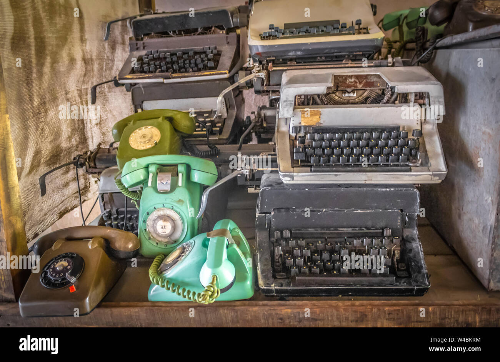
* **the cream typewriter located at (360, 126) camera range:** 35.7 in.
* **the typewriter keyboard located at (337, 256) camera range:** 33.0 in.
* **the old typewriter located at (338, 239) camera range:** 34.2 in.
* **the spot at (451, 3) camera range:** 43.2 in.
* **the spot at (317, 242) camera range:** 34.3 in.
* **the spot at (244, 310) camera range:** 31.5 in.
